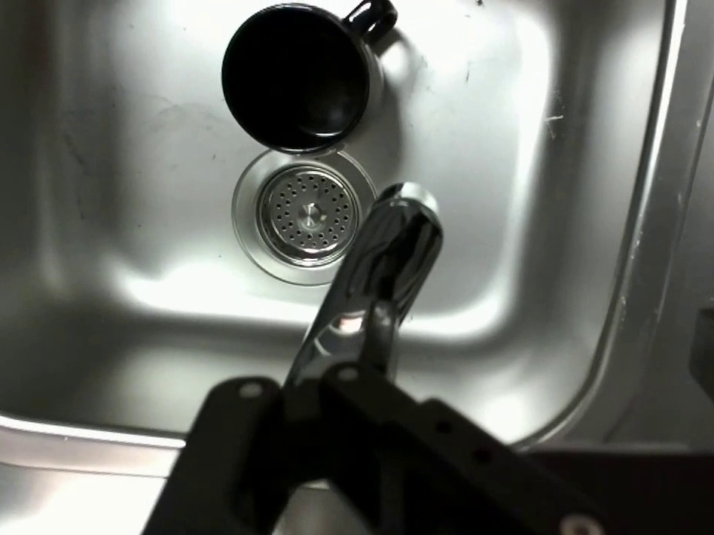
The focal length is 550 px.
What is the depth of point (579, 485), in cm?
8.8
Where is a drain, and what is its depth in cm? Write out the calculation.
Pixel: (308, 198)
Endpoints: (308, 165), (308, 265)
Span in the image = 265 − 165 = 100 px
Actual span ≈ 8.5 cm
Depth = focal length × actual span / span in the image = 550 × 8.5 / 100 = 46.8 cm
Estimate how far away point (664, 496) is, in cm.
8.6
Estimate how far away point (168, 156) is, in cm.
45.0
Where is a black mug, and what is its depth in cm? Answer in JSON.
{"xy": [301, 66], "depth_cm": 38.2}
